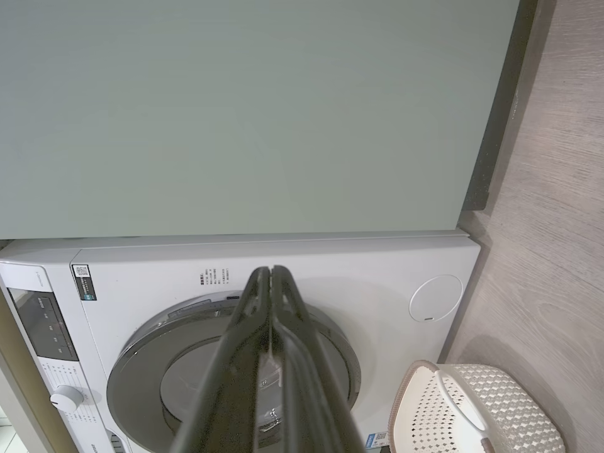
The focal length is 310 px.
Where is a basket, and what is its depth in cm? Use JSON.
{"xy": [447, 422], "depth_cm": 67.7}
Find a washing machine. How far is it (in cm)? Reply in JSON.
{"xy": [122, 301], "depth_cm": 51.7}
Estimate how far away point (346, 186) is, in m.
0.495
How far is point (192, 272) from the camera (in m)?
0.511
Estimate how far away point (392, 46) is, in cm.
41.7
